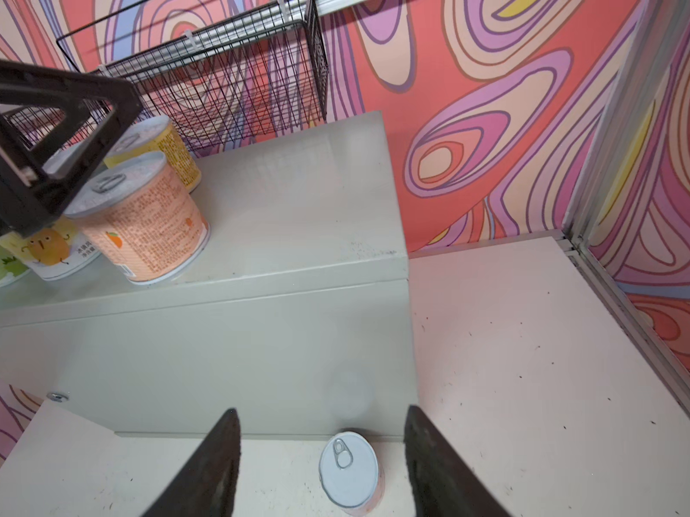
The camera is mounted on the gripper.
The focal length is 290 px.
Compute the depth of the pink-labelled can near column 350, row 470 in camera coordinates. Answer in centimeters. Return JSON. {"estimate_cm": 35.6}
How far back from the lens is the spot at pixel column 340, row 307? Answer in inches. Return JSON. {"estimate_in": 8.2}
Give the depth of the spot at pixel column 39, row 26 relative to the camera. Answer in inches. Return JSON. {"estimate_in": 15.5}
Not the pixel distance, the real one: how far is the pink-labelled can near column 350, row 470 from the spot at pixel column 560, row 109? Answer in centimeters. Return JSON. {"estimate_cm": 58.5}
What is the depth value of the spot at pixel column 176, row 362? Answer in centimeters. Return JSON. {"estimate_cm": 27.6}
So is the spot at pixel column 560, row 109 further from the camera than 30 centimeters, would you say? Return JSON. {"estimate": true}
